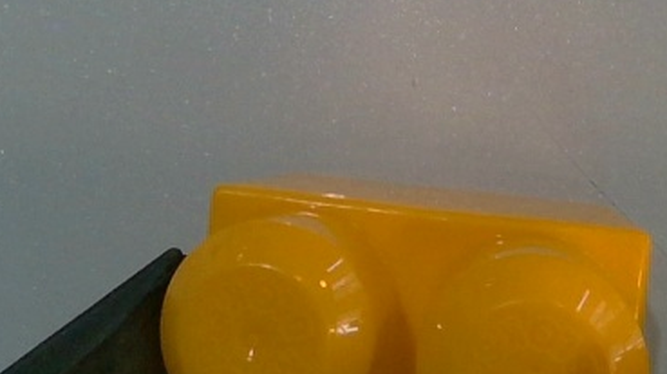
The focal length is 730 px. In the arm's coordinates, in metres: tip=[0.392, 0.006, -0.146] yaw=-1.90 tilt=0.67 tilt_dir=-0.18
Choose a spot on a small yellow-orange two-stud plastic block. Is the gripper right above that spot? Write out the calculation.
Small yellow-orange two-stud plastic block: at (478, 318)
Where the gripper would land: (485, 281)
Error right in the image ≈ -0.001 m
Error up in the image ≈ -0.003 m
Image right, in the arm's axes = (cos(yaw), sin(yaw)) = (cos(-1.90), sin(-1.90)) = (-0.323, -0.946)
Image up, in the arm's axes = (-sin(yaw), cos(yaw)) = (0.946, -0.323)
Move = error right * image right + error up * image up = -0.001 * (-0.323, -0.946) + (-0.003) * (0.946, -0.323) = (-0.003, 0.002) m
New position = tip + move = (0.392, 0.006) + (-0.003, 0.002) = (0.389, 0.008) m
Distance to move = sqrt((-0.003)^2 + 0.002^2) = 0.004 m
Lined up (within 0.02 m)? 0.004 < 0.02, so yes
